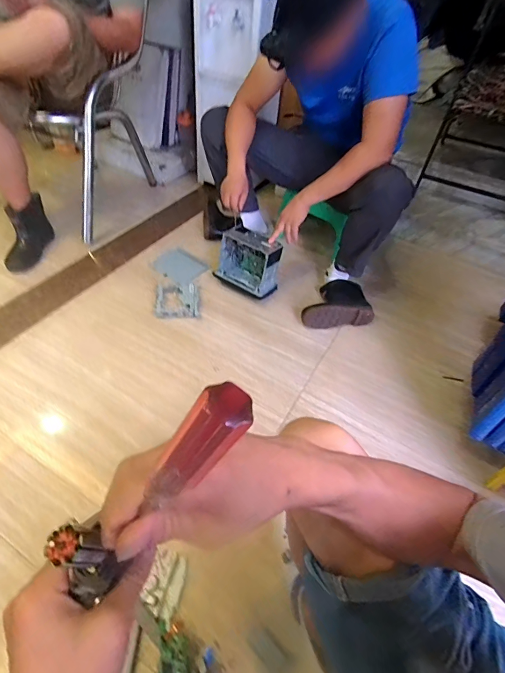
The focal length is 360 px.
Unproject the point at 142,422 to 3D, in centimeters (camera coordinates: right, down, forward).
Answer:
(-26.9, 21.1, 88.9)

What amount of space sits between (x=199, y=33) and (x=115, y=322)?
1.040 m

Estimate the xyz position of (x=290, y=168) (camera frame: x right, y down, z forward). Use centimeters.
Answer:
(12.7, -56.5, 122.2)

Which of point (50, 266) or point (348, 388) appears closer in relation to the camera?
point (348, 388)

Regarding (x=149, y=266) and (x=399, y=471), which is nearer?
(x=399, y=471)

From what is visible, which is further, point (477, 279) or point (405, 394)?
point (477, 279)

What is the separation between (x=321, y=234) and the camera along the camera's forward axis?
4.698 feet

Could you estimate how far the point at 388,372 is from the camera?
106.4 centimetres

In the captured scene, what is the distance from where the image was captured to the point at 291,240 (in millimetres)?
1118

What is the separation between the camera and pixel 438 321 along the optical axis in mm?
1171

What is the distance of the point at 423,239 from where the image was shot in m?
1.395

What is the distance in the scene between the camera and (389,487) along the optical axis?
31.2 cm

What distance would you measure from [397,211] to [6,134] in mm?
1119

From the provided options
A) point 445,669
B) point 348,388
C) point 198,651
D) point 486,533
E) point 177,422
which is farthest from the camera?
point 348,388

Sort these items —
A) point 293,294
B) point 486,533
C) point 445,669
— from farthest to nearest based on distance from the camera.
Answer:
point 293,294 → point 445,669 → point 486,533

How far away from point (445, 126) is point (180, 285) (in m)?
1.119

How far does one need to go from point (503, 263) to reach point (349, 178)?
0.716 metres

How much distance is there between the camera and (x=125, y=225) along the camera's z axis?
4.759ft

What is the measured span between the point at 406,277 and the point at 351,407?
64.5 centimetres

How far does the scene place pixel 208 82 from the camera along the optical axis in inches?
53.07

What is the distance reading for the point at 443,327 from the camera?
115.6 centimetres

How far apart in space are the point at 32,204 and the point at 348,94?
1057mm

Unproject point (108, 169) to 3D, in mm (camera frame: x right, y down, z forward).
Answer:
(-623, -720, 1570)
